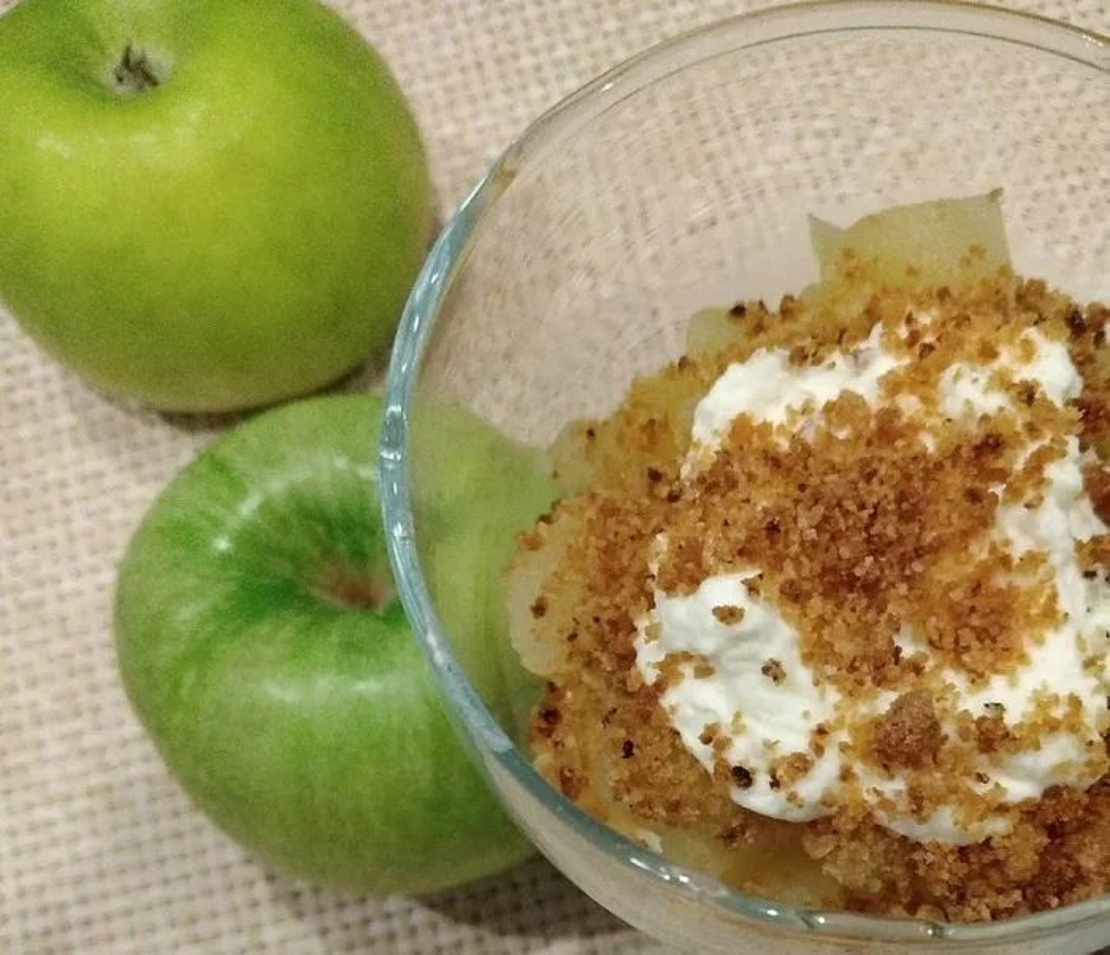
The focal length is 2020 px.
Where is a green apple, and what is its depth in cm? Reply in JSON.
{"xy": [325, 643], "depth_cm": 30.8}
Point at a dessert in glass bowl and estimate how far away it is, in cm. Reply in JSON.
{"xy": [845, 587], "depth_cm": 27.5}
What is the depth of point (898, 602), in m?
0.274
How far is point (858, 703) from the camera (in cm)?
27.1
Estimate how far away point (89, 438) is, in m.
0.370
